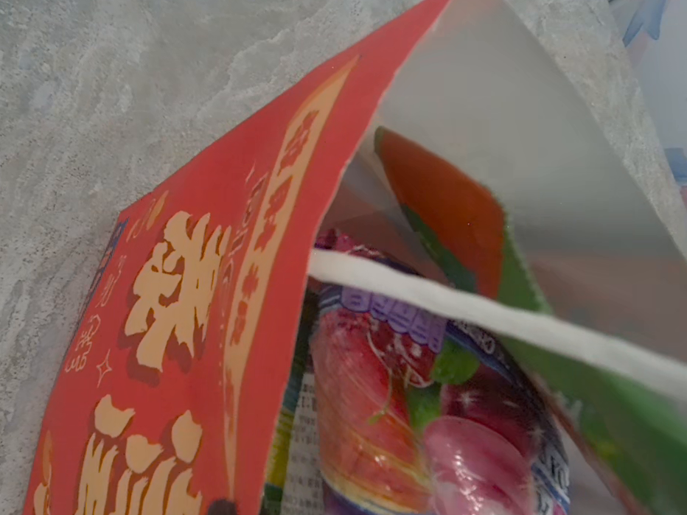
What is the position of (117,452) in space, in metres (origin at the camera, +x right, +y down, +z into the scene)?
(-0.067, 0.055, 0.139)

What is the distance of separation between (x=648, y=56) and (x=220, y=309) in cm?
89.3

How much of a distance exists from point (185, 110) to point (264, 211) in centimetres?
28.9

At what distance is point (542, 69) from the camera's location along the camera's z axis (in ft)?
0.445

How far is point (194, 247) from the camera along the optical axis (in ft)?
0.495

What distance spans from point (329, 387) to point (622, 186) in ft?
0.353

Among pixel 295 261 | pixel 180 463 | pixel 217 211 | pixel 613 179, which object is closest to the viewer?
pixel 295 261

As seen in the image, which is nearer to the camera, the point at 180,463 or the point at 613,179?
the point at 180,463

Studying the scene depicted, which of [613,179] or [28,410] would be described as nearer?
[613,179]

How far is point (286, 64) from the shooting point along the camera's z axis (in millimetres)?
428

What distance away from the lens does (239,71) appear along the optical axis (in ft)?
1.301

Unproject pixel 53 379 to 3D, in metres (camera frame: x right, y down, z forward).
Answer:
(-0.173, 0.069, 0.270)

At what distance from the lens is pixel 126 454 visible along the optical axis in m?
0.134

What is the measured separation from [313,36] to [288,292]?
41.4 cm

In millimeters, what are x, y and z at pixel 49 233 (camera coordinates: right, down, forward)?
(-187, -14, 285)

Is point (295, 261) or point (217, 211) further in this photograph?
point (217, 211)

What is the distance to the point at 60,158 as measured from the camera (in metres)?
0.298

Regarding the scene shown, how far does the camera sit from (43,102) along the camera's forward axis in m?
0.299

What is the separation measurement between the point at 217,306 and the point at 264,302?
2.9 cm

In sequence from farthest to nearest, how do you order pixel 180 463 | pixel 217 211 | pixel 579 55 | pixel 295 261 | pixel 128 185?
pixel 579 55, pixel 128 185, pixel 217 211, pixel 180 463, pixel 295 261

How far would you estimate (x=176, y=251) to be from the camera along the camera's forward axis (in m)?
0.161

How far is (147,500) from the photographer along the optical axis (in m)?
0.117
